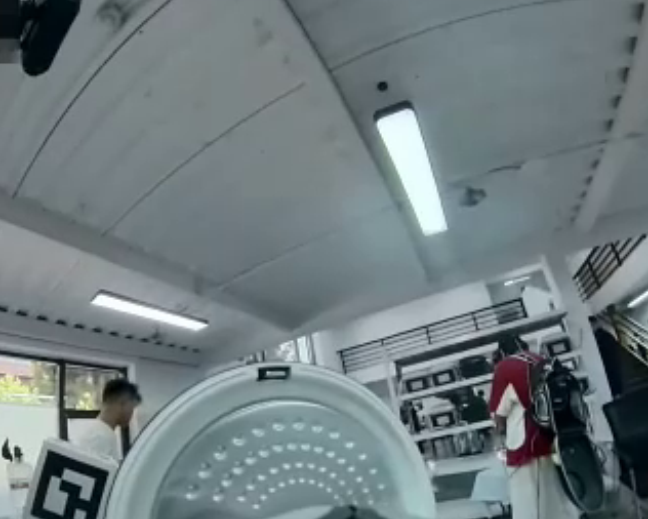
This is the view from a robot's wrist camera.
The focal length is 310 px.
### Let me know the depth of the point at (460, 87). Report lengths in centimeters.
175.6 cm.

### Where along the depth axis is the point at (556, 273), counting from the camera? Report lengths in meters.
2.982 m.

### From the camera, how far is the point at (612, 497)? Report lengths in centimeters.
143.1 cm.

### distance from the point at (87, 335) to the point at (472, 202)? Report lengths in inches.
175.7 in.

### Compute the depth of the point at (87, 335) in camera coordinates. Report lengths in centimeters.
346.6 cm.

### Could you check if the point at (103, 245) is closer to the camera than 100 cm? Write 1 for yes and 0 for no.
0

